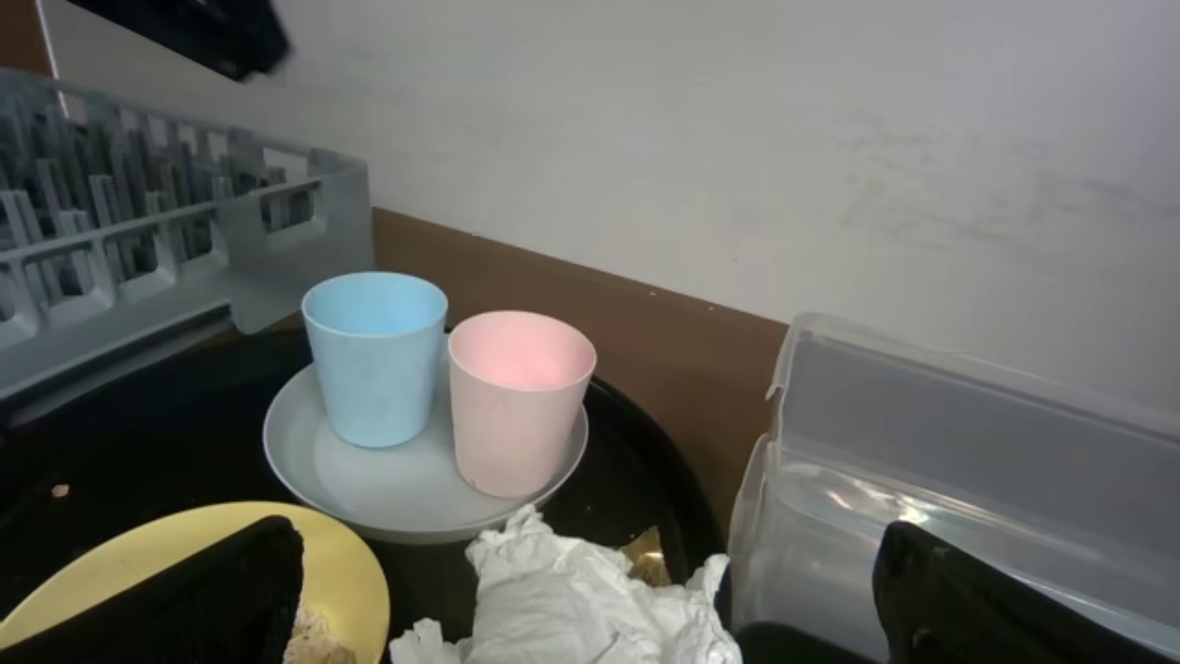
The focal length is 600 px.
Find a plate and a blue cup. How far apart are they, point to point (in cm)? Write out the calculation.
Plate: pixel (345, 591), depth ≈ 23.6 cm
Blue cup: pixel (375, 312), depth ≈ 35.5 cm
Gap in the image plane ≈ 11.8 cm
Depth gap = 35.5 - 23.6 = 11.9 cm
Distance = √(gap in the image plane² + depth gap²) = √(11.8² + 11.9²) = 16.8 cm
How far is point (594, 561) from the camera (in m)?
0.26
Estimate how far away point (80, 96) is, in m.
0.62
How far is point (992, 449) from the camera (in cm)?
36.0
